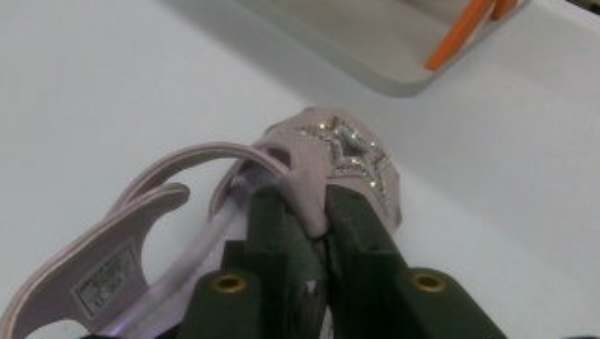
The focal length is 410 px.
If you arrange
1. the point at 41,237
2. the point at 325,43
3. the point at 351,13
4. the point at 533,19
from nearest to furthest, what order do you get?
the point at 41,237, the point at 325,43, the point at 351,13, the point at 533,19

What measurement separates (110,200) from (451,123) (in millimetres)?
198

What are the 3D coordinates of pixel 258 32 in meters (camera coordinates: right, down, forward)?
(-0.029, -0.091, 0.274)

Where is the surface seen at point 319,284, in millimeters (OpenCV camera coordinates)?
(4, 24, 84)

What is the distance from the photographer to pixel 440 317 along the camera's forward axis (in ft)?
0.203

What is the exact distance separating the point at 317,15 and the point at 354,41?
35 mm

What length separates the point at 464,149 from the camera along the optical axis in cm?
24.2

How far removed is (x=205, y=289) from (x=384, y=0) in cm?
30.8

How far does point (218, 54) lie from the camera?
0.818 ft

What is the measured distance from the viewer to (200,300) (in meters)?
0.063

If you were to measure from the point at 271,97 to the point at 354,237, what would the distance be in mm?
165

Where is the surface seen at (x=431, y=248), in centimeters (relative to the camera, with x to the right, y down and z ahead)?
(6.1, 3.7, 19.2)

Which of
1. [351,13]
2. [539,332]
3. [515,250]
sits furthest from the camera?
[351,13]

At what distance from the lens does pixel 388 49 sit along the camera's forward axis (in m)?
0.279

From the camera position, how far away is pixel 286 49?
268mm

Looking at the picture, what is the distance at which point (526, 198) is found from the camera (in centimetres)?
22.8

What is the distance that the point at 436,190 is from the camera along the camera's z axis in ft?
0.711

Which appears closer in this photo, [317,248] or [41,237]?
[317,248]

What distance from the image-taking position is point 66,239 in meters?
0.154

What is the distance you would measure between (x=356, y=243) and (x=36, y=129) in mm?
177

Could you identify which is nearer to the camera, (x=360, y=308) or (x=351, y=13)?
(x=360, y=308)

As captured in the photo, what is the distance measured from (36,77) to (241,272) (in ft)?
0.656

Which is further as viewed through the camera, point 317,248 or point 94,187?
point 94,187
